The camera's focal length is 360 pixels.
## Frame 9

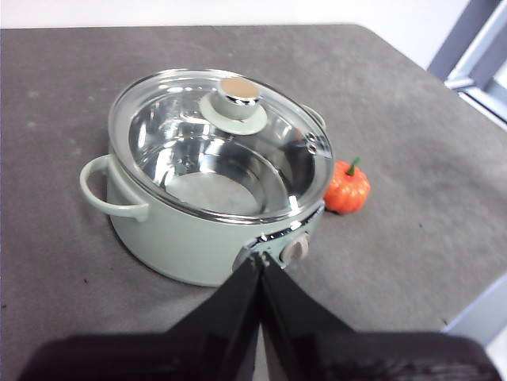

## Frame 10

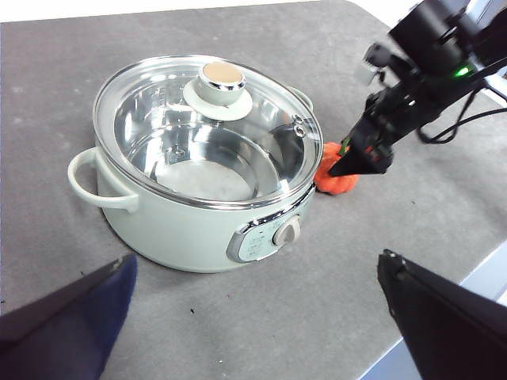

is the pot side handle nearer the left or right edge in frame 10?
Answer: left
